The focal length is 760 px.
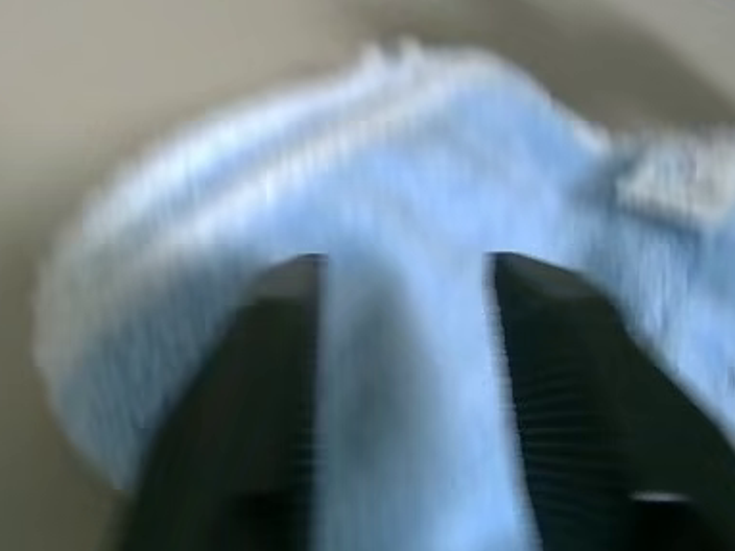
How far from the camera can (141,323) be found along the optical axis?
0.100m

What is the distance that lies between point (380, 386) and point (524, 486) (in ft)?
0.111

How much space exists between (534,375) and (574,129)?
120 mm

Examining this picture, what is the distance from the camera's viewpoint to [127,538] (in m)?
0.061

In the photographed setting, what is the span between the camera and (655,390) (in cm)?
7.3

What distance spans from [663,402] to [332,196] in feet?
0.230

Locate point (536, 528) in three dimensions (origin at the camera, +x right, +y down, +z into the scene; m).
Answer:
(0.017, 0.026, 0.080)

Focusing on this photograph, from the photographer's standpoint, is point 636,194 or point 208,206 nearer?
point 208,206

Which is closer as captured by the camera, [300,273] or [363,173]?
[300,273]

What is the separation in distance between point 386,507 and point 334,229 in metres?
0.044

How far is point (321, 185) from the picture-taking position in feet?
0.422

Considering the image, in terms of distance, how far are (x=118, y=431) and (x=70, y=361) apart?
0.44 inches

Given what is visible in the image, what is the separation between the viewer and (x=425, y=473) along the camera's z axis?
0.359ft

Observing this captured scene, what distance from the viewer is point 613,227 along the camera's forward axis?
6.50 inches

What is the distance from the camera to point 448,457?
112mm

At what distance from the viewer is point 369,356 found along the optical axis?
0.116 meters

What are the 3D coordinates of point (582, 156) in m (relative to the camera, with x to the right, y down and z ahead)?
(0.051, -0.029, 0.181)

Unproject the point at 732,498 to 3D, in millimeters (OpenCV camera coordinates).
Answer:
(30, 18, 65)

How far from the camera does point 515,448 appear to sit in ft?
0.283
